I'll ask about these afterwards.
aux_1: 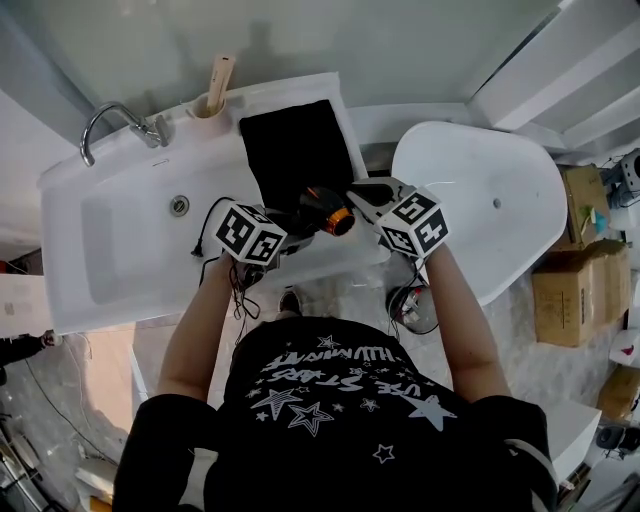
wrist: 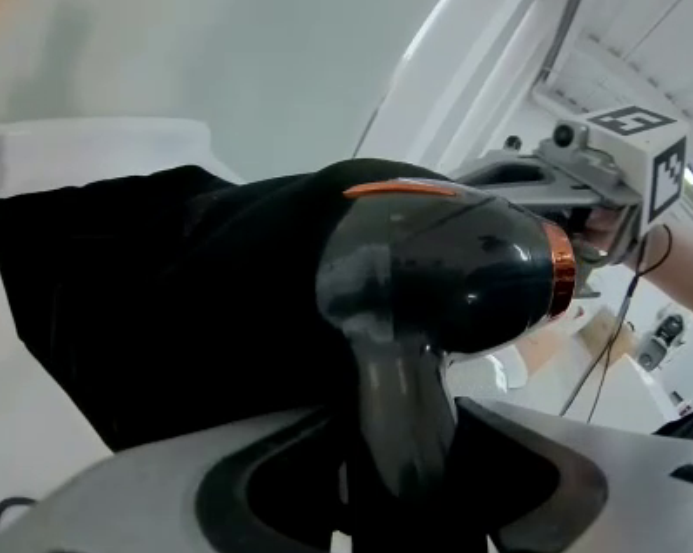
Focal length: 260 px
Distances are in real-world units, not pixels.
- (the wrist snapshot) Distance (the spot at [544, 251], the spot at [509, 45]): 2194 mm
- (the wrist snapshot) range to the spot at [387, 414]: 83 mm
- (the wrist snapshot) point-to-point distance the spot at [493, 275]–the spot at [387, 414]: 64 mm
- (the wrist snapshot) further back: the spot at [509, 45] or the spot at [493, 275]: the spot at [509, 45]
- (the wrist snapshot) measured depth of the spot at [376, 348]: 91 mm
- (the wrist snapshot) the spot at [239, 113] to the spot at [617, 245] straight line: 667 mm
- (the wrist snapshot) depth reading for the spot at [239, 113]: 517 mm
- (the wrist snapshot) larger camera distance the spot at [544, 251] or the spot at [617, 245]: the spot at [617, 245]
